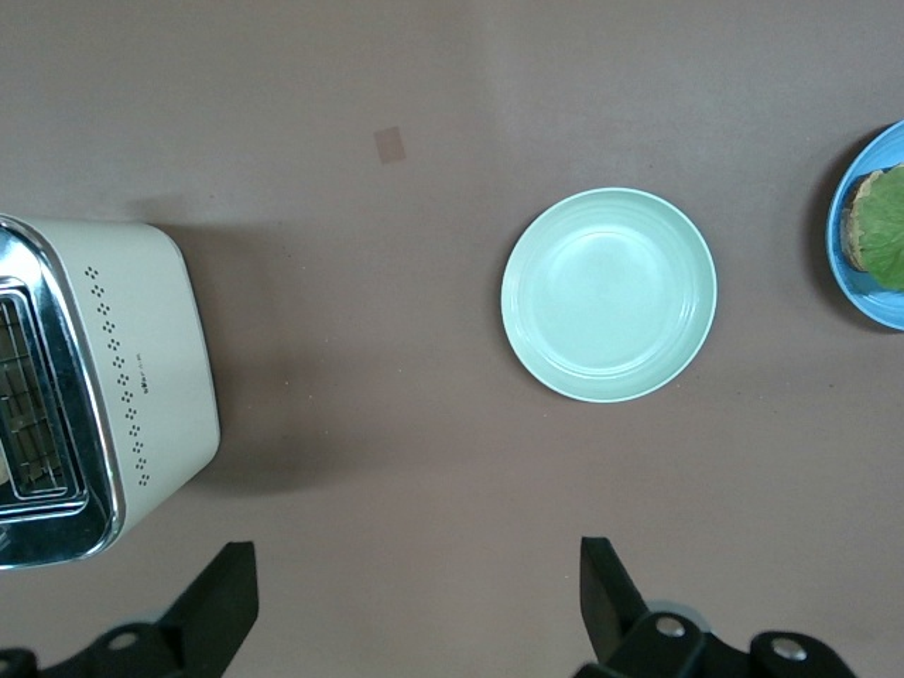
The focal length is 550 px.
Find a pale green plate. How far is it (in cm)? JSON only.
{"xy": [610, 276], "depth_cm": 51.9}
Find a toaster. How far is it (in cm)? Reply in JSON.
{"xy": [108, 403], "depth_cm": 38.1}
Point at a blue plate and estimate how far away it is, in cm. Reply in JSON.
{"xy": [883, 304], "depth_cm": 51.1}
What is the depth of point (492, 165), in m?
0.510
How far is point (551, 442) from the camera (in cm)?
55.8
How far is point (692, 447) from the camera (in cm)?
55.5
